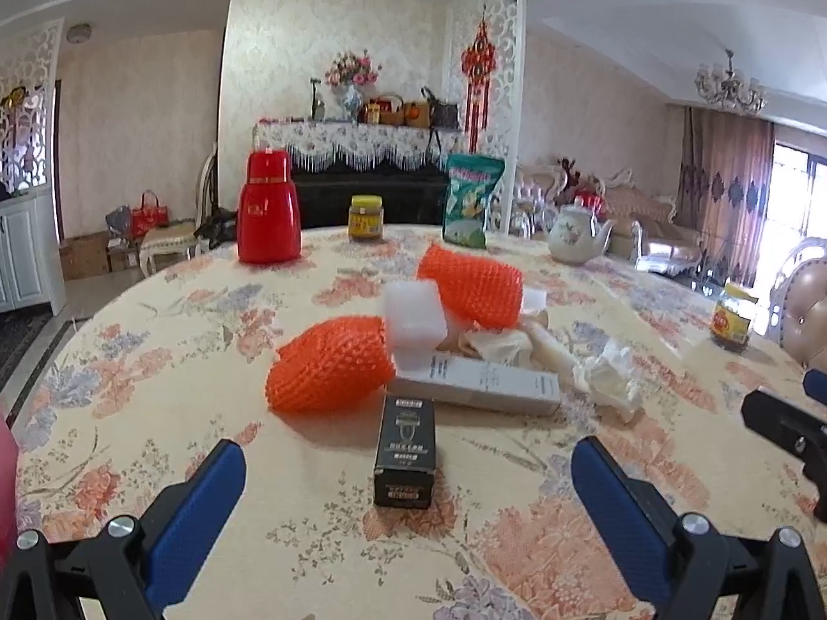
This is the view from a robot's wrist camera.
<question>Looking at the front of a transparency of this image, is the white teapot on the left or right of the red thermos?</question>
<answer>right</answer>
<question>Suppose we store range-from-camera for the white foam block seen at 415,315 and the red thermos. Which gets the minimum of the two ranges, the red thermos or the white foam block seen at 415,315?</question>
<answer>the white foam block</answer>
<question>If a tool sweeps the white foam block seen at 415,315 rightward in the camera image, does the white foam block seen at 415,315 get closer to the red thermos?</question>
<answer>no</answer>
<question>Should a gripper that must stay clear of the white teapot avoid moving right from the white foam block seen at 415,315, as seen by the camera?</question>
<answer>yes</answer>
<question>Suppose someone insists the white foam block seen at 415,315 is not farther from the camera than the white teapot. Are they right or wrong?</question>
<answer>right</answer>
